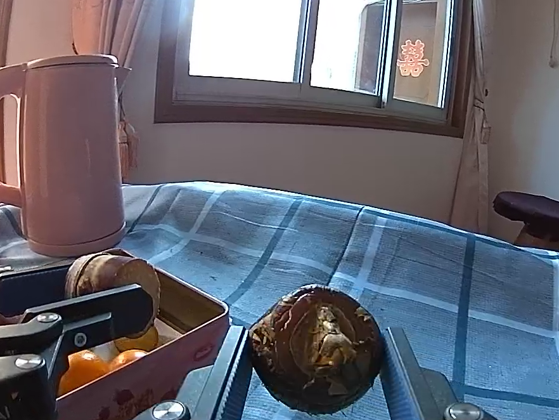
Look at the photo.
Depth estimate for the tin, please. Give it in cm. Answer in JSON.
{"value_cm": 27.7}
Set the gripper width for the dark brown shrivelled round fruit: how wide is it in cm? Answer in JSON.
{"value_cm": 3.8}
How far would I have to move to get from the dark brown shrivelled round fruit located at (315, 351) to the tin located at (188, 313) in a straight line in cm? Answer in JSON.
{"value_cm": 19.8}
